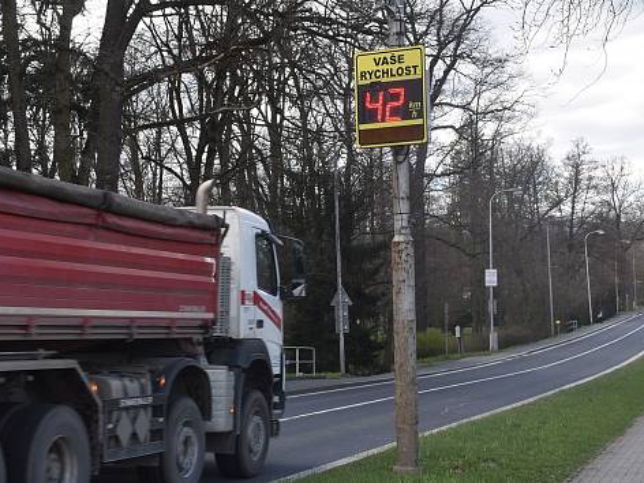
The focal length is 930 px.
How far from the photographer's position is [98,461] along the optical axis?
24.5 ft

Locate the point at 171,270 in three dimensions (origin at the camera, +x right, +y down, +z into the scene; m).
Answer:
(-1.41, 0.27, 8.72)

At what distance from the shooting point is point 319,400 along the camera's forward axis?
23.3 metres

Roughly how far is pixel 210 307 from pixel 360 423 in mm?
8404

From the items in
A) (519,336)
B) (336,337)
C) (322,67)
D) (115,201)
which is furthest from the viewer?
(519,336)

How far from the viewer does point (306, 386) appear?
1096 inches

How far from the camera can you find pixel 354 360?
122 feet

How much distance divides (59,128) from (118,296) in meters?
12.3

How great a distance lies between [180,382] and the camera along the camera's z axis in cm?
928

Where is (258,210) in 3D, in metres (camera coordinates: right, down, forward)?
(-2.41, -1.17, 35.39)

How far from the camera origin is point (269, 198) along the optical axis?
3685cm

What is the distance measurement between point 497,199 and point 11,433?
59.9 metres

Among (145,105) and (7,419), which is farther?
(145,105)

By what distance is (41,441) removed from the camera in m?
6.54

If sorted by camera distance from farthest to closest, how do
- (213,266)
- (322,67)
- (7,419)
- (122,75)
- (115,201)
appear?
(122,75), (322,67), (213,266), (115,201), (7,419)

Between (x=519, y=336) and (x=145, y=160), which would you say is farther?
(x=519, y=336)

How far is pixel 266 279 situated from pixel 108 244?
374 cm

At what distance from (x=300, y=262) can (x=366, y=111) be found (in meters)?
2.55

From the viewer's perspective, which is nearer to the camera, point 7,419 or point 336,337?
point 7,419

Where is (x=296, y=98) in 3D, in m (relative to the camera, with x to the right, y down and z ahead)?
(-0.47, -2.66, 17.37)

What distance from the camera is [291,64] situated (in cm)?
1571

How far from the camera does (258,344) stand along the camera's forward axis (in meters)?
10.6

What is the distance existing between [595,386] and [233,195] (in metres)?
13.7
